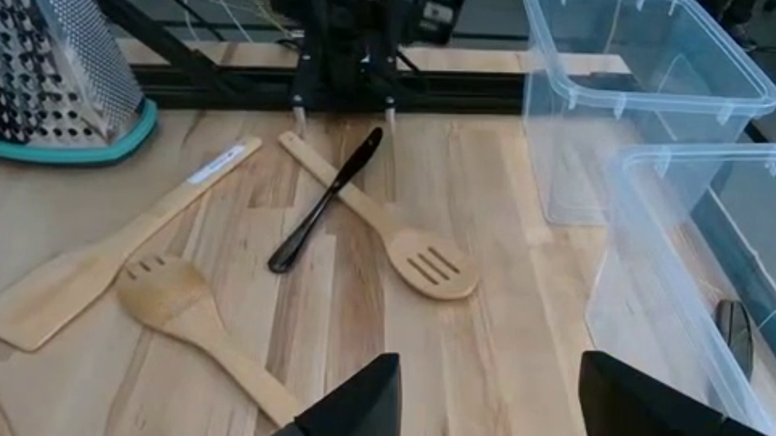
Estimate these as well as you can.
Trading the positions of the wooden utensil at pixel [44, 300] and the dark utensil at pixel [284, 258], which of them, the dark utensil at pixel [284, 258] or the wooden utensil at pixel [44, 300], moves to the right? The wooden utensil
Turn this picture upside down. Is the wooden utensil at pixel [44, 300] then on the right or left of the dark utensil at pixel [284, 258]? Right
